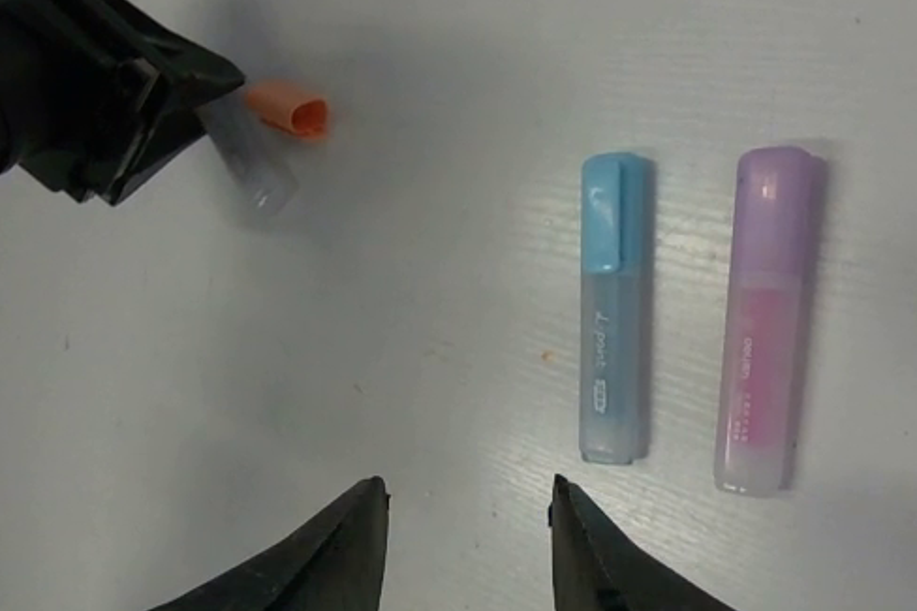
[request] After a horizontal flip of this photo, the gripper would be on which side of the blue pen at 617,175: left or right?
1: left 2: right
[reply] 2
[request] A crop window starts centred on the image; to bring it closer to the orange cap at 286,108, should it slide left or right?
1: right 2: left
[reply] 2
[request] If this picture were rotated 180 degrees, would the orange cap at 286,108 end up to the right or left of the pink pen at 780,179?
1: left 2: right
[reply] 2
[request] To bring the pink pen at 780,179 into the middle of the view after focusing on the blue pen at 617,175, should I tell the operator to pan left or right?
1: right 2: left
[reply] 1
